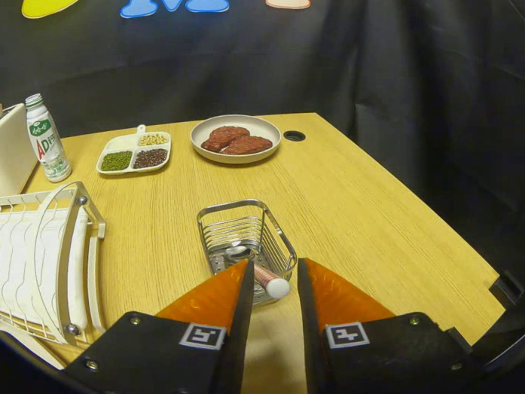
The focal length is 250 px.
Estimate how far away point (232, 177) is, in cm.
42.3
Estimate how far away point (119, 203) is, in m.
0.335
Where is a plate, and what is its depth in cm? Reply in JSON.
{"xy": [258, 126], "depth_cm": 56.2}
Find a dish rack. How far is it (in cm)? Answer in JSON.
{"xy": [258, 241], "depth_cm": 27.1}
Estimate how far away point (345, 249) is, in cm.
29.7
